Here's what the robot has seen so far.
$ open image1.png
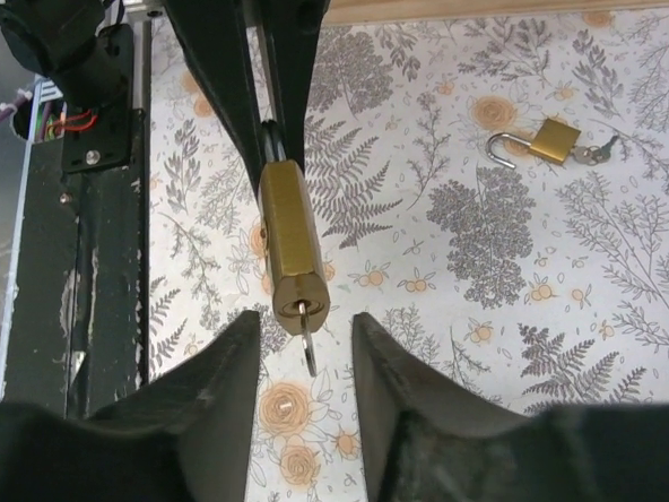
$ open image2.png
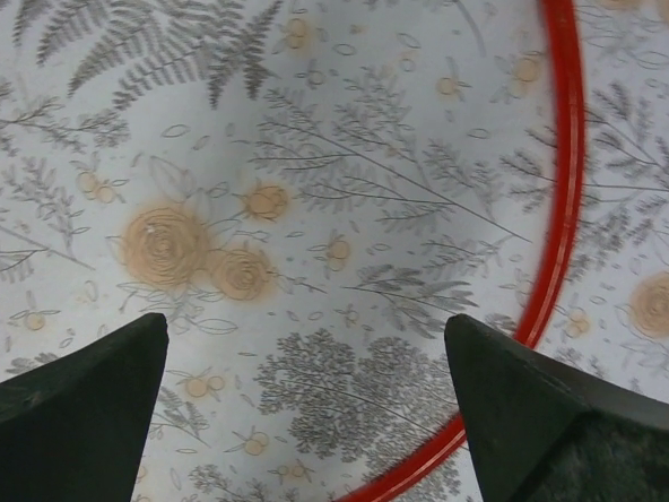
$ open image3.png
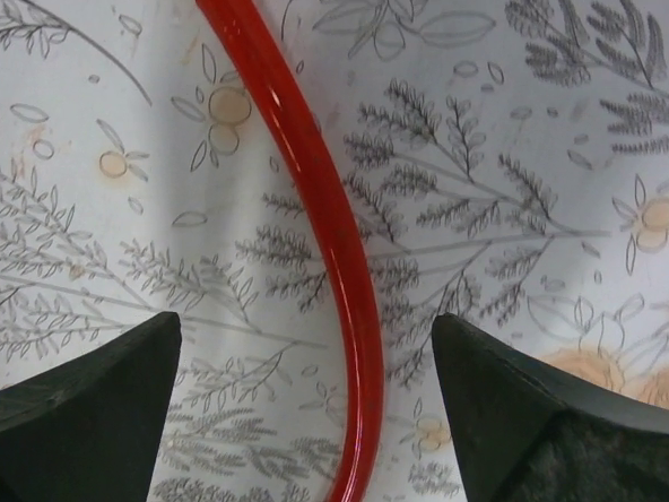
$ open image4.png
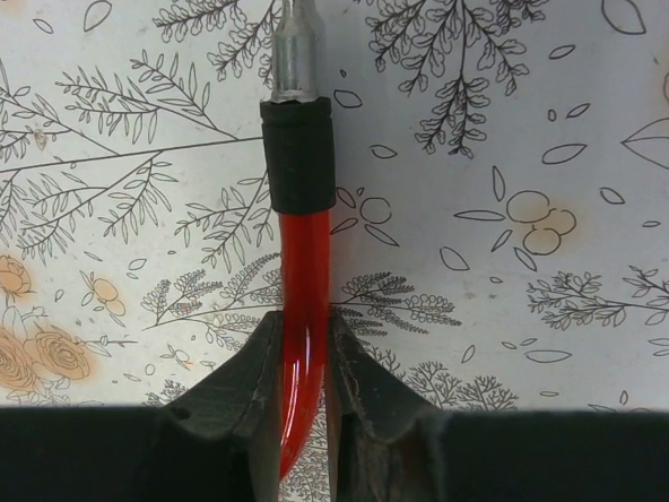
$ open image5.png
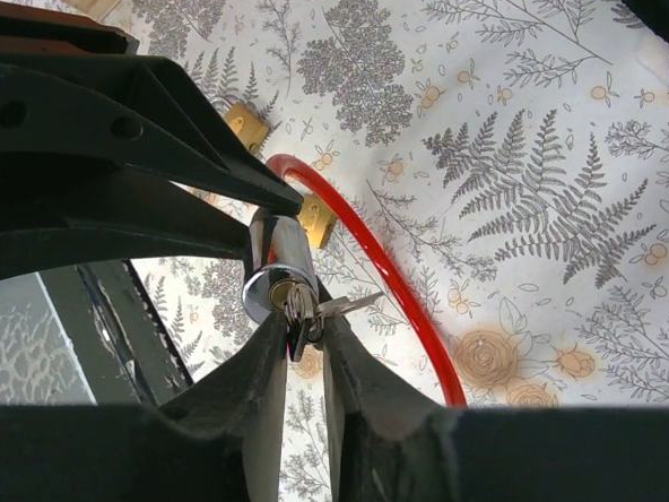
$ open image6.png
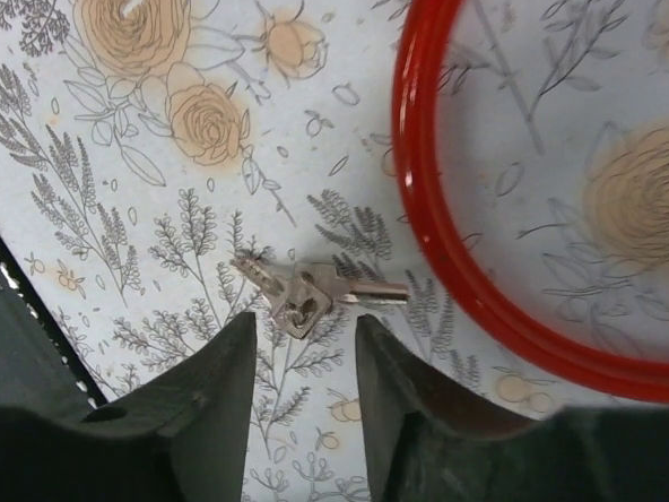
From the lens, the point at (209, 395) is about 82 millimetres away.
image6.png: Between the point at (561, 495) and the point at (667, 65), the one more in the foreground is the point at (561, 495).
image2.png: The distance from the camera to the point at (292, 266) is 253 millimetres.
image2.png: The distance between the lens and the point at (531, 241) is 270 millimetres.
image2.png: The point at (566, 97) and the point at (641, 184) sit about 67 millimetres from each other.
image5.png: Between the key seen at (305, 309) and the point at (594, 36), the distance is 298 millimetres.
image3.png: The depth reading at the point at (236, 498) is 204 millimetres.
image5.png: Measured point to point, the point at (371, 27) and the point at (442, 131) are 107 millimetres apart.
